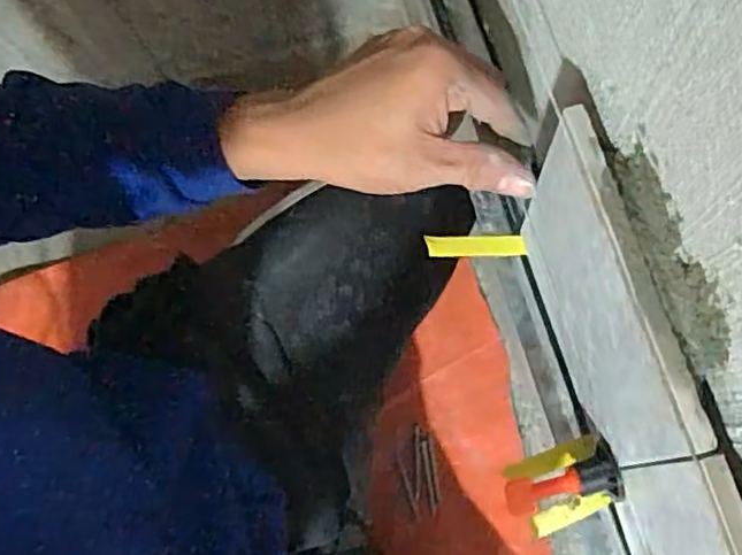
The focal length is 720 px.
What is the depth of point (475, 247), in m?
0.436
